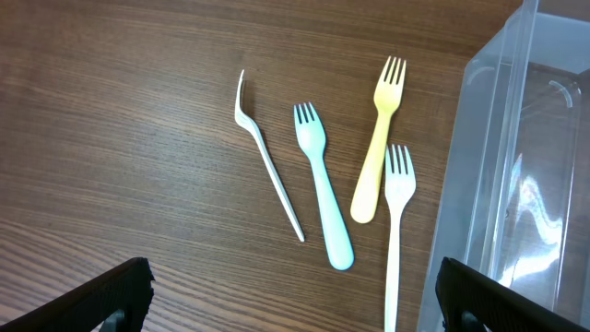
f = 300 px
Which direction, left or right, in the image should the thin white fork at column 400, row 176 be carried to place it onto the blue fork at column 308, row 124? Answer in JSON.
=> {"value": "left"}
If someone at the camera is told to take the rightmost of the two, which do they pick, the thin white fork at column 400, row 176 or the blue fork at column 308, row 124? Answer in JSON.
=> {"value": "the thin white fork"}
